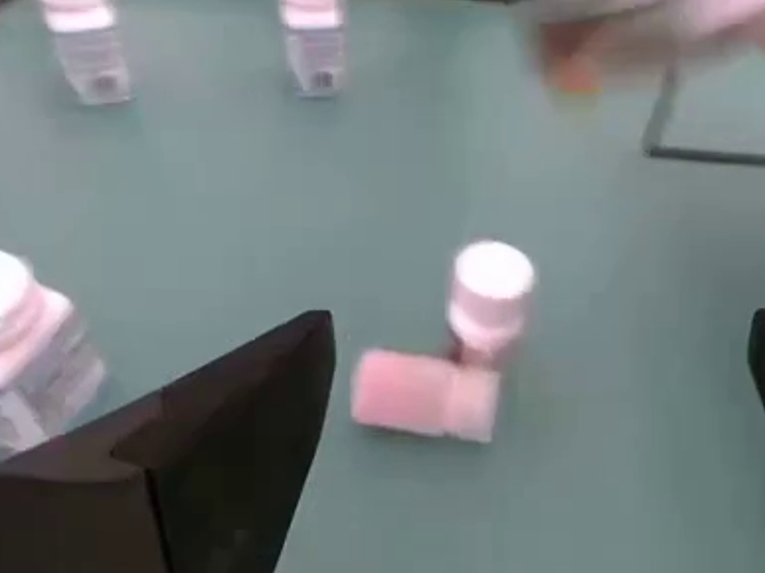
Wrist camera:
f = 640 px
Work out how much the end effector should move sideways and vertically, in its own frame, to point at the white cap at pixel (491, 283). Left 0.2 inches, down 2.6 inches
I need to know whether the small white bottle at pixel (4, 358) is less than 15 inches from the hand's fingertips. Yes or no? Yes
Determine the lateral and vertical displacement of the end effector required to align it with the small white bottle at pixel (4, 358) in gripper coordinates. Left 7.2 inches, down 2.8 inches
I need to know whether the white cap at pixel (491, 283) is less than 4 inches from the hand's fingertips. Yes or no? No
